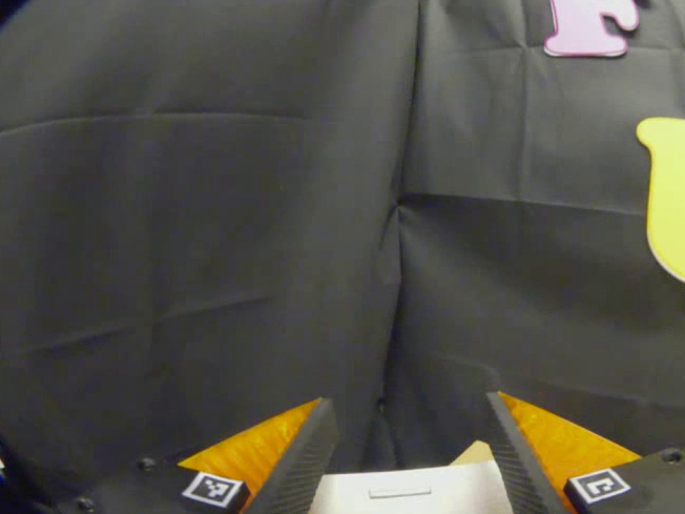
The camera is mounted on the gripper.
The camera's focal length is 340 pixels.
Point x=325, y=406 or point x=312, y=385: which one is nearer the camera?
point x=325, y=406

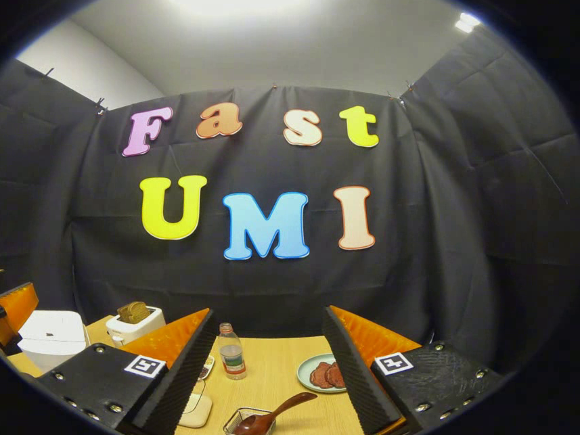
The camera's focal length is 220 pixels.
Point x=112, y=131 or point x=353, y=340: which one is nearer the camera?
point x=353, y=340

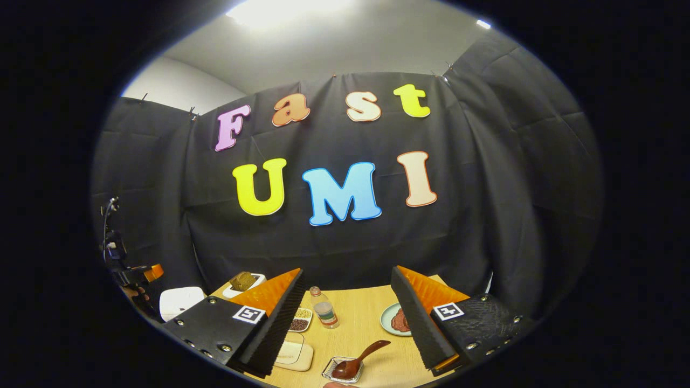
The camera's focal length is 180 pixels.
Point x=363, y=289 or point x=420, y=83: which one is nearer the camera?
point x=363, y=289

